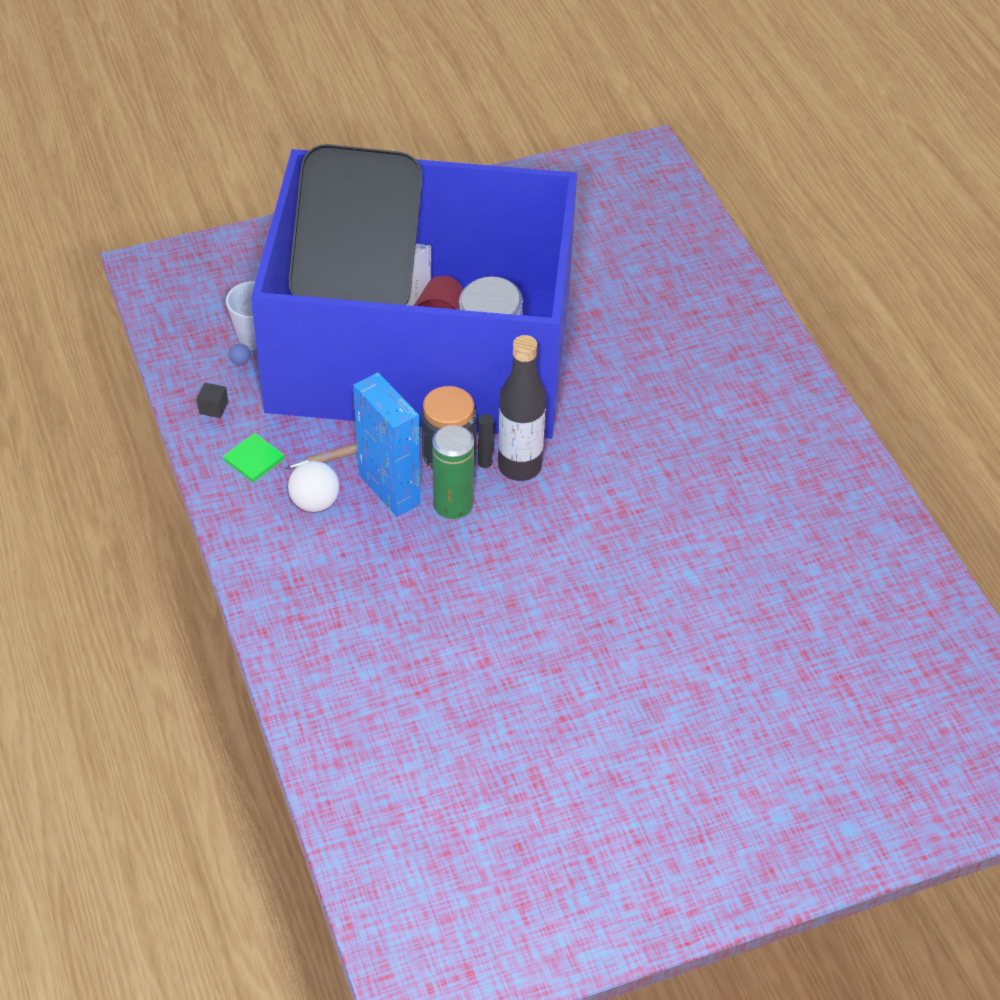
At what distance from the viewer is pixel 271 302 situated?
2392 mm

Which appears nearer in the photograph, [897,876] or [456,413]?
[897,876]

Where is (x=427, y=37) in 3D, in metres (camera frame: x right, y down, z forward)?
(-0.162, -1.033, 4.134)

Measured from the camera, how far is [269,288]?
2455 millimetres

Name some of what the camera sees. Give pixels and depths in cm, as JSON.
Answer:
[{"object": "cube", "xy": [212, 400], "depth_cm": 252.8}, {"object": "tile", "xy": [253, 457], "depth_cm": 249.3}]

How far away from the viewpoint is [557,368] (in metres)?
2.465

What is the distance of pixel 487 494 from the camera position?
247.1cm

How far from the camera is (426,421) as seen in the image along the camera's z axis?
2437mm

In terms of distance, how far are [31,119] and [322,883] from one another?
2.346 meters

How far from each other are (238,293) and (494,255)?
373 millimetres

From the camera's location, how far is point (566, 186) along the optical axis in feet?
8.426

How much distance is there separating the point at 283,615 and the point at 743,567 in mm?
595

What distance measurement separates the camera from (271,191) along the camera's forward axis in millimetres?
3790

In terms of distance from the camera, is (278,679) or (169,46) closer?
(278,679)

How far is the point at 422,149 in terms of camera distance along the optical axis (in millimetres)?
3885

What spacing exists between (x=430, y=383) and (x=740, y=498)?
44.2cm

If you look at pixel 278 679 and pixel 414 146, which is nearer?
pixel 278 679

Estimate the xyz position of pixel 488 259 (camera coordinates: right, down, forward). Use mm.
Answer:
(-17, -349, 2688)
